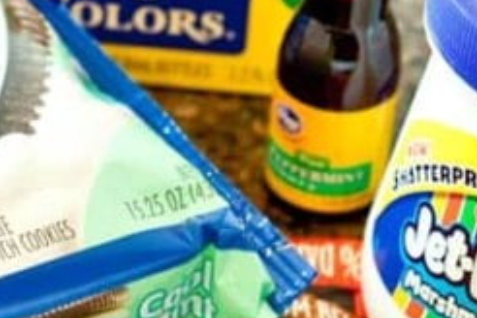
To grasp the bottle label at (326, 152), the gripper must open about 3.1 cm.
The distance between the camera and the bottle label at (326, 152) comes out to 62.8 cm.
